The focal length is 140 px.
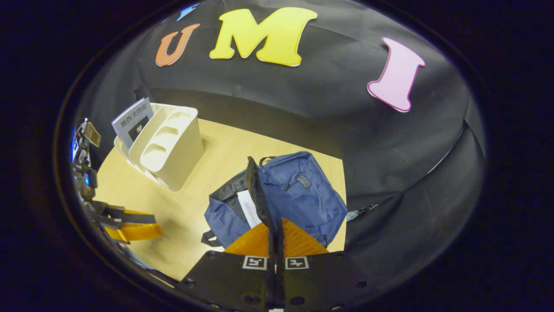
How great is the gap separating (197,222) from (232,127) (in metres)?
0.463

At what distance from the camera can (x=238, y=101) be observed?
44.9cm

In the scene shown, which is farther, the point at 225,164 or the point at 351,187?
the point at 351,187

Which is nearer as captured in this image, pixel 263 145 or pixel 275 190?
pixel 275 190

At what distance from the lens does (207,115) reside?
1.860ft

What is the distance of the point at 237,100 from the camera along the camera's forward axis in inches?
17.58

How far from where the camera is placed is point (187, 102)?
1.652 feet

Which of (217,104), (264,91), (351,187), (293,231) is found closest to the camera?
(293,231)

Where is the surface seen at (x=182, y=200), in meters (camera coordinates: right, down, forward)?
(-0.283, 0.109, 0.366)

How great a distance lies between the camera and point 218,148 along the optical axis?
510 millimetres

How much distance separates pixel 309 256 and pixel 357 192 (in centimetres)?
66.2

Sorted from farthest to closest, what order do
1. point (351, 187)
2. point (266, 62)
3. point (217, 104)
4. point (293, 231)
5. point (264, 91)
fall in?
1. point (351, 187)
2. point (217, 104)
3. point (264, 91)
4. point (266, 62)
5. point (293, 231)

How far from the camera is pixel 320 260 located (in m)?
0.065

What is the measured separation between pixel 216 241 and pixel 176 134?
354 mm

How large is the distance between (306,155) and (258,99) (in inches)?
10.49

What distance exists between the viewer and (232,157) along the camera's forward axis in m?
0.496

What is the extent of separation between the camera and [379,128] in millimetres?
360

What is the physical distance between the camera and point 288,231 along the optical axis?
114 millimetres

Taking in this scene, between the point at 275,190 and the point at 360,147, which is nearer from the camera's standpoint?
the point at 275,190

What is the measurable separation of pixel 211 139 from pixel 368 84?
591mm

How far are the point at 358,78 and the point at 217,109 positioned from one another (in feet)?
1.729

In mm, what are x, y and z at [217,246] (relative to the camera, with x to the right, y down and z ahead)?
(-155, 236, 310)

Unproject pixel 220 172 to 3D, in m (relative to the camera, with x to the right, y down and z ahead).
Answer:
(-0.176, 0.012, 0.450)
